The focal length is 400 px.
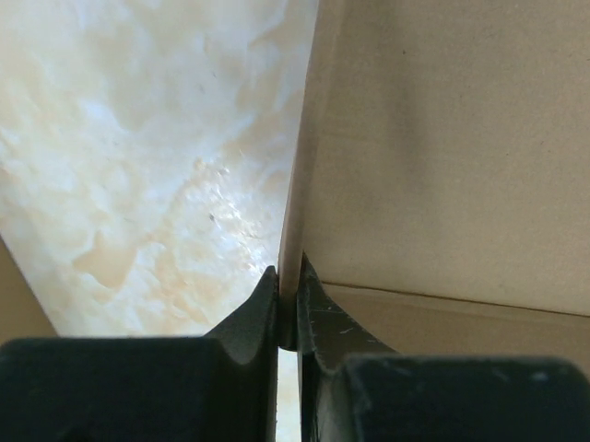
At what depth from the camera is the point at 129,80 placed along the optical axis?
176mm

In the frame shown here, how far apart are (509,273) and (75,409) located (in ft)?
0.546

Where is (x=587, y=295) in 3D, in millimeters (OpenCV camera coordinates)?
(121, 31, 164)

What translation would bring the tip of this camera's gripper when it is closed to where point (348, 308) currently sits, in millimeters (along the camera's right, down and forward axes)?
(22, 15, 4)

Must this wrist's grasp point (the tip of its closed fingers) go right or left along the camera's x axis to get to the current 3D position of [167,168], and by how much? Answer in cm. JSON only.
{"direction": "left", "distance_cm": 5.9}

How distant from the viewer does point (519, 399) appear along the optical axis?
3.1cm

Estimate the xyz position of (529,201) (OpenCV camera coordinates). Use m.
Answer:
(0.088, -0.007, 0.149)

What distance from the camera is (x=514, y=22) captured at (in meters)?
0.129

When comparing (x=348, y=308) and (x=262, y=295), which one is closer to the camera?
(x=262, y=295)

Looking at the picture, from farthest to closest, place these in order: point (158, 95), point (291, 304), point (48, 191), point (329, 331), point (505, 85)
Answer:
point (48, 191), point (158, 95), point (505, 85), point (291, 304), point (329, 331)

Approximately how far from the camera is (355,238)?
0.495 feet

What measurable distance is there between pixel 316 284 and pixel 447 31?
9.2 centimetres

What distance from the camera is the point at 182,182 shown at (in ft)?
0.618

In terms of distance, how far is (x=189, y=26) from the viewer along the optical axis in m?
0.164

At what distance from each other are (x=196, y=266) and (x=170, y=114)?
0.247 feet

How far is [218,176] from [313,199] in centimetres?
5.9

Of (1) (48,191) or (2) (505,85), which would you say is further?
(1) (48,191)

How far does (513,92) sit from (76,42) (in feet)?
0.590

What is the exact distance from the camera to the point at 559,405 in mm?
31

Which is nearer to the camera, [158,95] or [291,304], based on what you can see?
[291,304]

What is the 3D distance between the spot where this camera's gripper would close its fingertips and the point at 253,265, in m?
0.052

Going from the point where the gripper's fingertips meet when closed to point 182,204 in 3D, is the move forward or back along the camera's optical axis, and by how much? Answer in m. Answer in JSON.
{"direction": "forward", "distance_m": 0.043}

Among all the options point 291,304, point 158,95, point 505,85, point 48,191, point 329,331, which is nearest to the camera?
point 329,331

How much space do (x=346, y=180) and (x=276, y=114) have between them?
4.8cm

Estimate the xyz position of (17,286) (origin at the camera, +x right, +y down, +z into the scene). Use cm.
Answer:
(-15.6, 3.7, 21.9)

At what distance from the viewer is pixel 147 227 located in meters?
0.200

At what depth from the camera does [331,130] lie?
0.454 ft
